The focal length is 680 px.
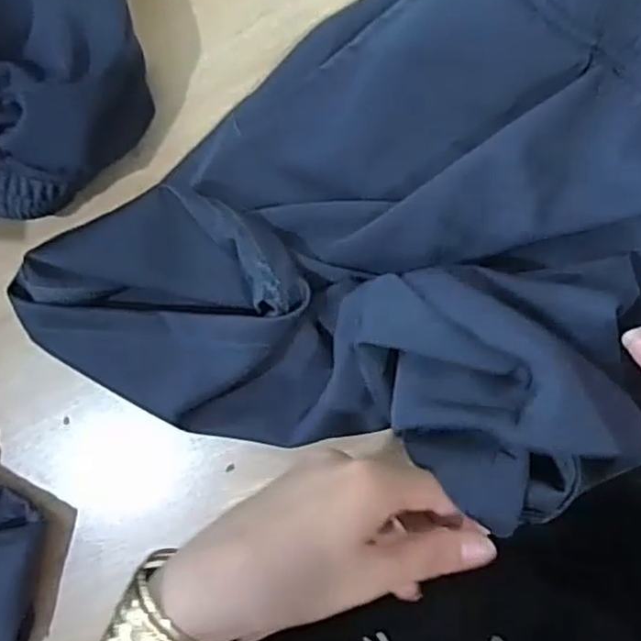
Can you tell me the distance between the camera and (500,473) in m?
0.293

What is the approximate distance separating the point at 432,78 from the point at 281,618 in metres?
0.265

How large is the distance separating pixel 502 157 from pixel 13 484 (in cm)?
35.0

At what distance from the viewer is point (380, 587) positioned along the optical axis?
10.46 inches

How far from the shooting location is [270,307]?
14.53 inches

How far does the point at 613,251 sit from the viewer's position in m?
0.331

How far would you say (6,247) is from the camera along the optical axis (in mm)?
437

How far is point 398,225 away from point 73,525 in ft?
0.895

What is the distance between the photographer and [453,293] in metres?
0.317

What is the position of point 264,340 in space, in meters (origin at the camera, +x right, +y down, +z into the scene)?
(-0.029, 0.013, 0.384)

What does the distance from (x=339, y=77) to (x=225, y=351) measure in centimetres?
15.9

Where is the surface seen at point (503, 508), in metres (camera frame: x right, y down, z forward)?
(0.082, 0.084, 0.290)

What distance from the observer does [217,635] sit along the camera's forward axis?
0.828 feet

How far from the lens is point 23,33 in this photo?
38.3cm

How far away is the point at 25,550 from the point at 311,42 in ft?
1.097

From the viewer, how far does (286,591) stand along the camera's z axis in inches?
10.04

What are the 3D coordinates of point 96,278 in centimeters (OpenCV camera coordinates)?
(-12.8, -2.2, 41.5)

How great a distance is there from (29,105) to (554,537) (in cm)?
37.4
